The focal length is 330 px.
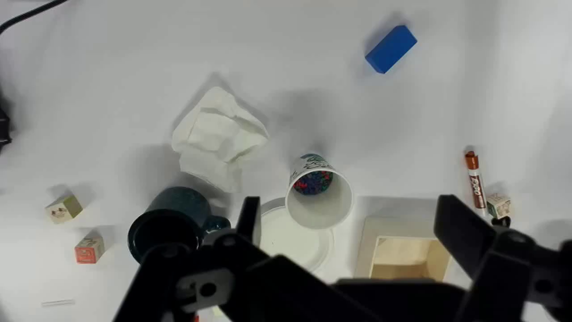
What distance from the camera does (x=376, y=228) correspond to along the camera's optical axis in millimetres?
530

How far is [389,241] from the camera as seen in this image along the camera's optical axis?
0.576m

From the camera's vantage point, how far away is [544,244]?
0.604m

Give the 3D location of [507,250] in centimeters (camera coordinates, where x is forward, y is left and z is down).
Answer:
(10.7, -7.1, 2.8)

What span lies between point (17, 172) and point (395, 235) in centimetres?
58.3

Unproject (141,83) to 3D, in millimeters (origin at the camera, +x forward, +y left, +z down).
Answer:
(464, 207, -112)

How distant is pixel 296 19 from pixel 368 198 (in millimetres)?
302

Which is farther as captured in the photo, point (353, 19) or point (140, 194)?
point (140, 194)

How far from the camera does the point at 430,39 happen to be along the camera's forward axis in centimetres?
46.9

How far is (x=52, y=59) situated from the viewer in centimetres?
44.7

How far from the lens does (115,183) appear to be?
51.0 centimetres

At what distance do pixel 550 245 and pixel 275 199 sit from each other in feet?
1.696

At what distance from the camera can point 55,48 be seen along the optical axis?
44.2cm

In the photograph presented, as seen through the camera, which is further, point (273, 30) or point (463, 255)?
point (273, 30)

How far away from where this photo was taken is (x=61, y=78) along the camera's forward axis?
456 mm

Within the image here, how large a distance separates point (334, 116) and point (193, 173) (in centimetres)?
22.5

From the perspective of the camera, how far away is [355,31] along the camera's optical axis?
459 millimetres

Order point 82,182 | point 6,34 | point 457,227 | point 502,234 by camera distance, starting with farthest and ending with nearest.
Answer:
point 82,182, point 6,34, point 457,227, point 502,234

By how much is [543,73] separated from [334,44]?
0.322 metres

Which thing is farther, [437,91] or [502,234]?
[437,91]

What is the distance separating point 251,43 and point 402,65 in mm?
220

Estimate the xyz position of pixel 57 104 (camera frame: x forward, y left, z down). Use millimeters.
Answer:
(466, 327, -83)

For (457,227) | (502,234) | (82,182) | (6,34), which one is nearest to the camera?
(502,234)
